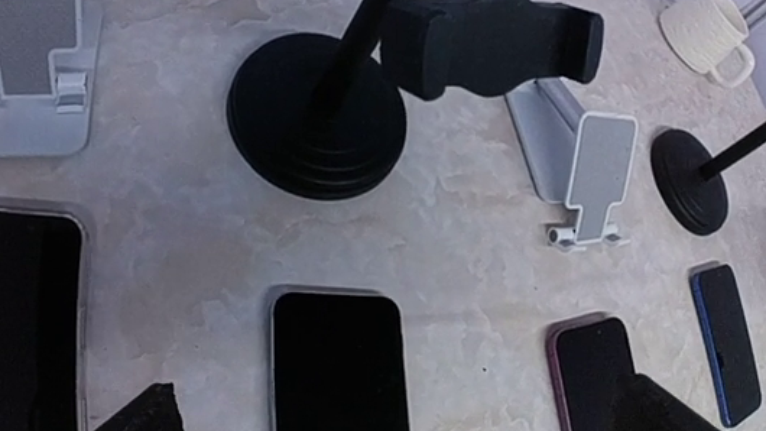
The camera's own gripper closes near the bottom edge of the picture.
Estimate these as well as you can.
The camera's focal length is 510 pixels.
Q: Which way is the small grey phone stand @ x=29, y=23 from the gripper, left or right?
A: left
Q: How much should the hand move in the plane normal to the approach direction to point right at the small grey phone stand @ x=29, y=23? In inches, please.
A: left: 6.8 inches / up: 2.4 inches
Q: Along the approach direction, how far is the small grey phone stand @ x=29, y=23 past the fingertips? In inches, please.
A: 5.6 inches
